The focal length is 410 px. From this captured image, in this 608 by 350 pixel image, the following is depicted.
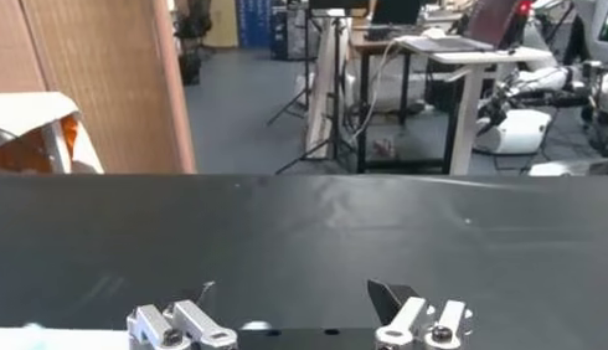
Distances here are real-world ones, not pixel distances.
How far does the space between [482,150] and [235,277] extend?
247.3 centimetres

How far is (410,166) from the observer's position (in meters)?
2.382

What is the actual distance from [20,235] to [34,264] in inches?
3.11

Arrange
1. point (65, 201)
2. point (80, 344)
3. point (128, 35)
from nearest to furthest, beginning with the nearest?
point (80, 344)
point (65, 201)
point (128, 35)

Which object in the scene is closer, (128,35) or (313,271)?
(313,271)

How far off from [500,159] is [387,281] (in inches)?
92.82

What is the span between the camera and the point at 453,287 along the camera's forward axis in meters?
0.360

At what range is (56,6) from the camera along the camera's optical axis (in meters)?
1.602

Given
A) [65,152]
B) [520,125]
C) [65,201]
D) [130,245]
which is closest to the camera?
[130,245]

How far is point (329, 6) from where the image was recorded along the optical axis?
6.889ft

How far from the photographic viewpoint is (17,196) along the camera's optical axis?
54.0 centimetres

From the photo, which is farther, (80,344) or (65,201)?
(65,201)

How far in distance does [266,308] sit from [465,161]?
1550mm

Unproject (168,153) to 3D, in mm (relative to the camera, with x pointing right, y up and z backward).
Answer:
(-699, 110, -2042)

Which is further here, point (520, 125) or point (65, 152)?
point (520, 125)

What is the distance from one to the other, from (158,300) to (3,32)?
1900 mm

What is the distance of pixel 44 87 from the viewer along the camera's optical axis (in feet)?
5.492

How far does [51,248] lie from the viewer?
421mm

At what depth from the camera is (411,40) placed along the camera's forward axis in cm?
180.0

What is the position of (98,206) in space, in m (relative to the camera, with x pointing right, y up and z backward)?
(-0.267, -0.041, -0.508)

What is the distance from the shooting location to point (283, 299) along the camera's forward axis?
1.138 feet

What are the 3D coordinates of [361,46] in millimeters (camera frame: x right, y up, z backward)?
(291, 657, -2137)

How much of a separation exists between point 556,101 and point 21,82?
207.7 centimetres
